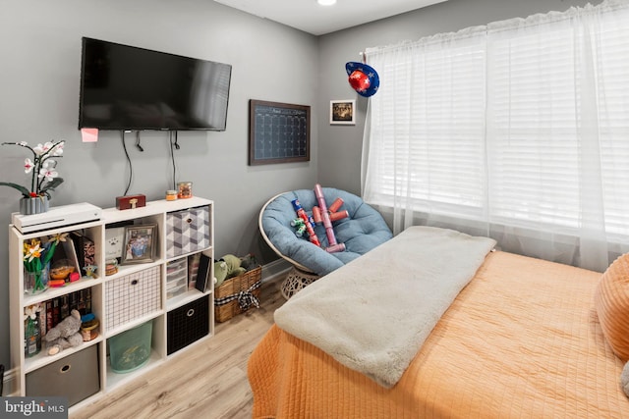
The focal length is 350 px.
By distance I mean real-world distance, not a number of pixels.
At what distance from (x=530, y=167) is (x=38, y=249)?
3039 mm

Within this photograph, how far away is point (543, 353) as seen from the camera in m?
1.33

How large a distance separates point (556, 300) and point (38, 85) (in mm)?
2988

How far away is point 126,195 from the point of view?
235 cm

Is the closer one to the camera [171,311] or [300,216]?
[171,311]

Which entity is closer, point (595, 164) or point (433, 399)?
point (433, 399)

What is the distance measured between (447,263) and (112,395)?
81.8 inches

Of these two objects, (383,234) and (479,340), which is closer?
(479,340)

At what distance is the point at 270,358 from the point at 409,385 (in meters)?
0.69

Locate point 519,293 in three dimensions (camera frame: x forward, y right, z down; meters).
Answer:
(1.83, 1.08, 0.45)

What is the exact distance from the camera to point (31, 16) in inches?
73.3

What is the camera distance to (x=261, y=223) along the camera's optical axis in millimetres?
2941

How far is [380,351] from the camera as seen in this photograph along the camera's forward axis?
128cm

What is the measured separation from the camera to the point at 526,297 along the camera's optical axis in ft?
5.86

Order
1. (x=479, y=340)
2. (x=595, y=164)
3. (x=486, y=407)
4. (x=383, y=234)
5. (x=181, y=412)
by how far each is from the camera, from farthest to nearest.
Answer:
(x=383, y=234) → (x=595, y=164) → (x=181, y=412) → (x=479, y=340) → (x=486, y=407)

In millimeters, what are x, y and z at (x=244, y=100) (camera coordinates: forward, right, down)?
(3039, -617, -957)

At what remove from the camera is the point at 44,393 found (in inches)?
69.9

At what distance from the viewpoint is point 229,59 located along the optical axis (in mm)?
2879

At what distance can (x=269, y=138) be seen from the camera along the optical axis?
10.8 ft

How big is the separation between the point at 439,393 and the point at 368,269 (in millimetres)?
891

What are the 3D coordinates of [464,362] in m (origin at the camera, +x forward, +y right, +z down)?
(1.27, 0.55, 0.56)

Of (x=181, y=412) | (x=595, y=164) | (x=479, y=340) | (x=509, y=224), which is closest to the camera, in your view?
(x=479, y=340)

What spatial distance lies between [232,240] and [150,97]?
1.37 m
